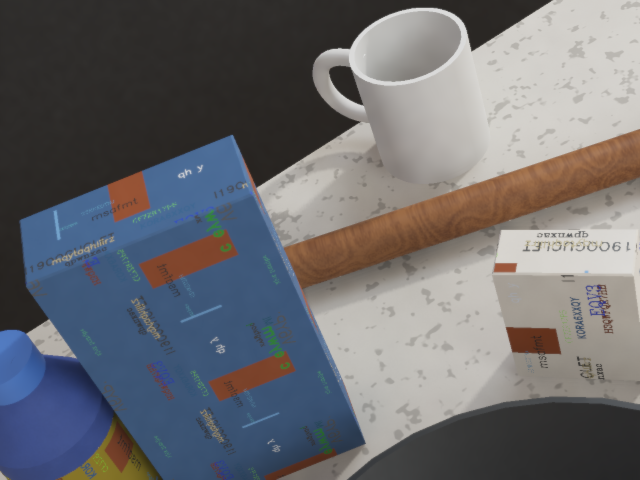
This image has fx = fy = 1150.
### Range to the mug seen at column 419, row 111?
Close to 62.5 centimeters.

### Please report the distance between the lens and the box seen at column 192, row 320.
46.9 centimeters from the camera.

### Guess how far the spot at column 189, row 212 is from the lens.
That's 43.6 centimeters.

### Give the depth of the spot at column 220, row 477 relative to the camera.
The spot at column 220, row 477 sits about 54.3 centimeters away.

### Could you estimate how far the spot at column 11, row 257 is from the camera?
About 97.3 centimeters.

